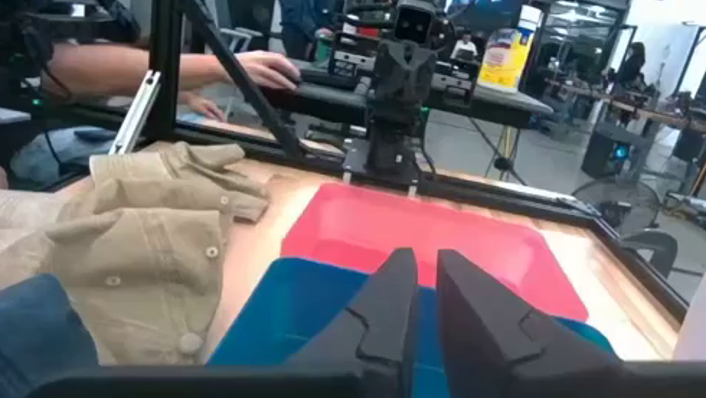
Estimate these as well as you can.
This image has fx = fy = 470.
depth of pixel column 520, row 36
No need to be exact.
It's 108 centimetres away.
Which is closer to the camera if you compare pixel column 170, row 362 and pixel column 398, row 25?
Looks like pixel column 170, row 362.
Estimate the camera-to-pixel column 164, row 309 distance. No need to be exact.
Estimated at 32 centimetres.
